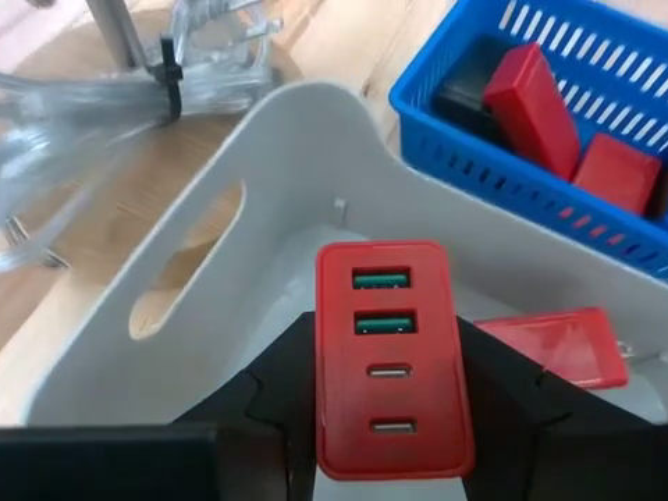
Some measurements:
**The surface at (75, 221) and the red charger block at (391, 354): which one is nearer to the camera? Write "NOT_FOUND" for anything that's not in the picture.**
red charger block at (391, 354)

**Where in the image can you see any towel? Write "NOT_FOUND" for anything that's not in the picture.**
NOT_FOUND

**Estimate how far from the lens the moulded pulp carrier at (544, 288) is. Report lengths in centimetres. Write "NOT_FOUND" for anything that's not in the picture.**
NOT_FOUND

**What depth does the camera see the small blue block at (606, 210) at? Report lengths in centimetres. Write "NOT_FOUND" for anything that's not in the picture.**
NOT_FOUND

